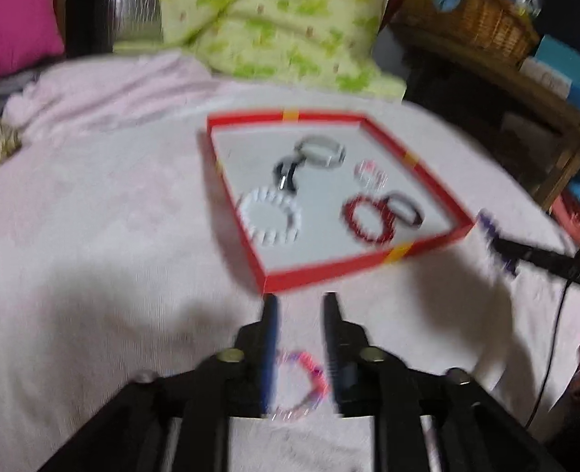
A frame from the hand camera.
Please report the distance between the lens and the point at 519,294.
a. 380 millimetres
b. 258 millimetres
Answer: b.
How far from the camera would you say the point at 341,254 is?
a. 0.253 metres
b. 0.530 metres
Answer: a.
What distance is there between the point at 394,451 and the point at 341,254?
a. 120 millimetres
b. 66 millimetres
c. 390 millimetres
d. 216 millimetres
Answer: d.
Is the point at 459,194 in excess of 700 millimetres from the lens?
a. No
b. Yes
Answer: a.
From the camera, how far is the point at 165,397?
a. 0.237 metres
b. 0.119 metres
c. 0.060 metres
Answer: c.
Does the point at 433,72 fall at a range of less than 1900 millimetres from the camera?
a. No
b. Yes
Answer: b.
